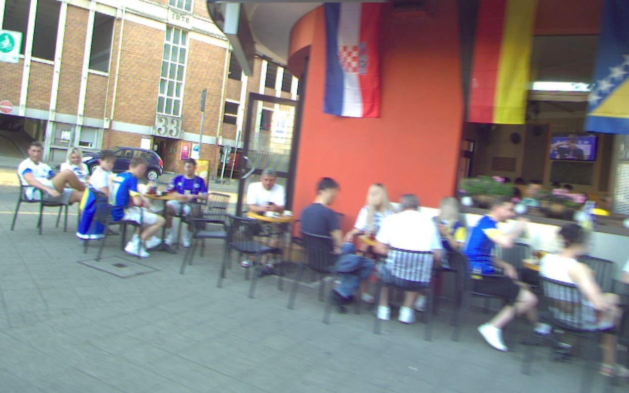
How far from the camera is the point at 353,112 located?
6.80 m

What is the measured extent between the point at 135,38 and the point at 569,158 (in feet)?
76.3

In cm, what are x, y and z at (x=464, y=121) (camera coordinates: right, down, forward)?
(188, -90, 610)

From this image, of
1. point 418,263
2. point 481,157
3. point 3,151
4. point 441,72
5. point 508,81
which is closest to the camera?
point 418,263

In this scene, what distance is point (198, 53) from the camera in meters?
29.8

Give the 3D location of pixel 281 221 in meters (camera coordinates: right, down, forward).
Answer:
(-0.39, 0.29, 6.03)

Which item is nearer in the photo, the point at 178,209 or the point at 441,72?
the point at 441,72

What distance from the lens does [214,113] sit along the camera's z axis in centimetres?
3082

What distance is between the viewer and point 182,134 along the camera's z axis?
29.5 m

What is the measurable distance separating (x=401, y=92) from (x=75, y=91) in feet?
80.0

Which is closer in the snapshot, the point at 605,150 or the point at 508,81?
the point at 508,81

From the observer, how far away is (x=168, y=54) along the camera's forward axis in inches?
1141

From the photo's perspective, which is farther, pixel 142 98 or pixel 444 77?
pixel 142 98

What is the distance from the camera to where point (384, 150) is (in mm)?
6490

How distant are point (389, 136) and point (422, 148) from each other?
473 millimetres

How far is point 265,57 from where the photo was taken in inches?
479

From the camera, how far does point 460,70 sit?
19.8ft

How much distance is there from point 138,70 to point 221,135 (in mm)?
6176

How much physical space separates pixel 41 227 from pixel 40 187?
0.81 m

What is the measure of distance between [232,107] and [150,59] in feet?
23.6

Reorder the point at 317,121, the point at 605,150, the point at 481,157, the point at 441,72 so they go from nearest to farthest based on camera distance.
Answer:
the point at 441,72
the point at 317,121
the point at 605,150
the point at 481,157

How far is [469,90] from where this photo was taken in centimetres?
566

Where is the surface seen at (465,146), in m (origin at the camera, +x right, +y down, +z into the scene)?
(1.92, -0.61, 6.21)
